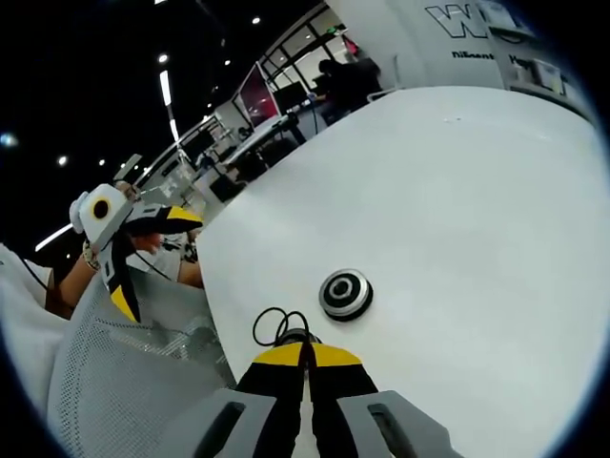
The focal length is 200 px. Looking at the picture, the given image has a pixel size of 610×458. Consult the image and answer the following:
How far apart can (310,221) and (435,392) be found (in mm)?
245

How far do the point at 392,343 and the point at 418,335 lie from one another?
2.0 cm

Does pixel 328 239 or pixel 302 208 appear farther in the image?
pixel 302 208

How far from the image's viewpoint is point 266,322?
193 millimetres

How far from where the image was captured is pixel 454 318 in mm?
108

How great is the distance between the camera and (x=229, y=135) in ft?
11.522

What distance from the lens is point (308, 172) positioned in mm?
418

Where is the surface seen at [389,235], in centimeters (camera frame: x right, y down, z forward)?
(8.3, -0.7, 19.2)

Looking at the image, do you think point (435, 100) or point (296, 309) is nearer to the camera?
point (296, 309)

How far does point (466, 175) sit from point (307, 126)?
6.286 feet

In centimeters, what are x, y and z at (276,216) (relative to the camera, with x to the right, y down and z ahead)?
(-5.3, -4.5, 34.3)

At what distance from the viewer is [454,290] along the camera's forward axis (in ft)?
0.396

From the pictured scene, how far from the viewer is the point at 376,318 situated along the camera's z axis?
14.3 cm

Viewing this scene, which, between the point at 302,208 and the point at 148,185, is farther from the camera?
the point at 148,185

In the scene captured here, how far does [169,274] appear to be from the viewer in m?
0.500

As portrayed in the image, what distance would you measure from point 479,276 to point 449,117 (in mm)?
415

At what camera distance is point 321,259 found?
0.218 meters
